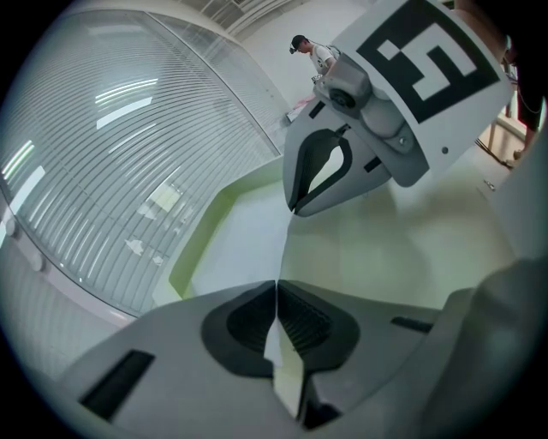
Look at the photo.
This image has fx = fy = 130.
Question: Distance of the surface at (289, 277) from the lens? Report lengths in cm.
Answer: about 14.6 centimeters

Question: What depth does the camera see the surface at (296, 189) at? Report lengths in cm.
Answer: about 13.9 centimeters

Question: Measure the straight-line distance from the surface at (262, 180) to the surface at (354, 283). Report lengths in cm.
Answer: about 25.9 centimeters

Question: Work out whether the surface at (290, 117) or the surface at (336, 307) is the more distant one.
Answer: the surface at (290, 117)

